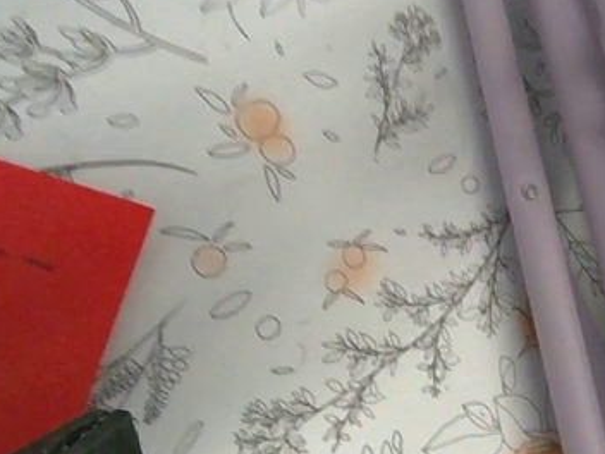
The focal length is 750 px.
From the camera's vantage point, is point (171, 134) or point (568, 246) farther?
point (568, 246)

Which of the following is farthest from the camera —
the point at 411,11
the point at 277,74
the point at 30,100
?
the point at 411,11

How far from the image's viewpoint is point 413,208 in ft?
0.729

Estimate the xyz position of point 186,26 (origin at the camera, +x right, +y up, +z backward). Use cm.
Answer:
(-3.1, 5.6, -21.3)

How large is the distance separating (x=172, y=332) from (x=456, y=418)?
8.2cm

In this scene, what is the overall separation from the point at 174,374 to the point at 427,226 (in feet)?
0.272

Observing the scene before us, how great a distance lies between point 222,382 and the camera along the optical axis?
193 mm

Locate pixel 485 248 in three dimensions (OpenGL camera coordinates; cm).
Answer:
(5.7, -0.7, -22.7)

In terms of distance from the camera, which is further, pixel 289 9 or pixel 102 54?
pixel 289 9

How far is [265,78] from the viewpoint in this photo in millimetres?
217

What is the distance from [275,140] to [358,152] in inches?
0.99

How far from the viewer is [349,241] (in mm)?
213

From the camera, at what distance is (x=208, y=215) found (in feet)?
0.663

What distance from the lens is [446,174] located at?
22.9cm

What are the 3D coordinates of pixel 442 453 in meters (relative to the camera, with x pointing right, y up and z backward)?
(0.039, -0.063, -0.207)

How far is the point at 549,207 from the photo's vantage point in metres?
0.218

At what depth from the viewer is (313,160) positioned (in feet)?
0.707

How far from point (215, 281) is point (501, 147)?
9.5 cm

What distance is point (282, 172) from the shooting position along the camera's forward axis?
21.2 cm

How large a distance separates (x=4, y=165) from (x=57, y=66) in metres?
0.031

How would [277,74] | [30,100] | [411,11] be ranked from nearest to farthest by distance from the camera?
[30,100]
[277,74]
[411,11]

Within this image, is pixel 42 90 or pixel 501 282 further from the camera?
pixel 501 282
